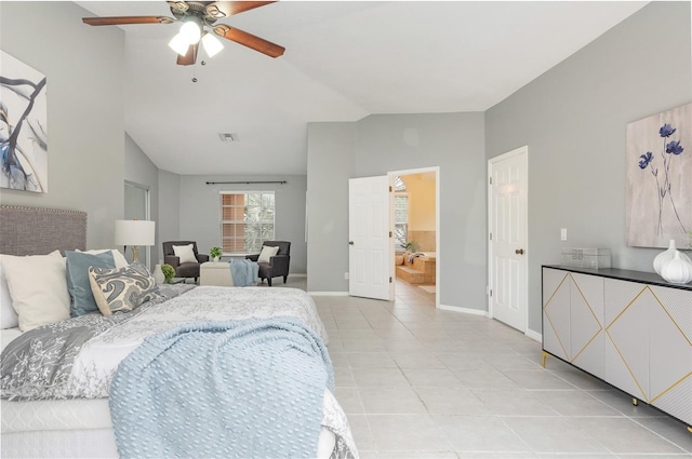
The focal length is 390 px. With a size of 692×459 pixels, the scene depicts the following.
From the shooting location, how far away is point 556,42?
3.49 m

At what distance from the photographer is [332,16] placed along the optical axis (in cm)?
362

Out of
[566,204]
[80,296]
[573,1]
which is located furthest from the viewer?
[566,204]

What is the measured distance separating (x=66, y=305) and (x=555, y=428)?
9.99 ft

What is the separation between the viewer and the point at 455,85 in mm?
4734

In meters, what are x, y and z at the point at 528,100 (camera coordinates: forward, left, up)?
(4.40, -2.05, 1.44)

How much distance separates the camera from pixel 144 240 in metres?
3.69

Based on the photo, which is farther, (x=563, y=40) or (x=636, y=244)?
(x=563, y=40)

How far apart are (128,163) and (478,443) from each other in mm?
7905

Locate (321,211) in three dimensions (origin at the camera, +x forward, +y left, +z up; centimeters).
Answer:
(672, 42, 32)

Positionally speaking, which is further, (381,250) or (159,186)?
(159,186)

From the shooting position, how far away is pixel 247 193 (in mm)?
9914

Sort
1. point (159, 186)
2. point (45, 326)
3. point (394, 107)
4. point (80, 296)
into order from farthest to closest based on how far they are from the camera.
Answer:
point (159, 186) → point (394, 107) → point (80, 296) → point (45, 326)

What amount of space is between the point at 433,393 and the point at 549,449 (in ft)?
2.75

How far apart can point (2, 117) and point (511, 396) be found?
3892 millimetres

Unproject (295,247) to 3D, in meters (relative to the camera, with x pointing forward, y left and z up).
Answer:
(9.72, 1.25, -0.46)

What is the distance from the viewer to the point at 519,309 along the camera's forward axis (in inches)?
178

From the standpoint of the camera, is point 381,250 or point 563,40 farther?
point 381,250

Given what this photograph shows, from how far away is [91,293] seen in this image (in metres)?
2.53

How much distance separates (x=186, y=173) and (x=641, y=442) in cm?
962

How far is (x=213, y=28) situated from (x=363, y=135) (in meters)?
4.10

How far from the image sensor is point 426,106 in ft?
18.4

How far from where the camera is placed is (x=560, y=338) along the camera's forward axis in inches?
123
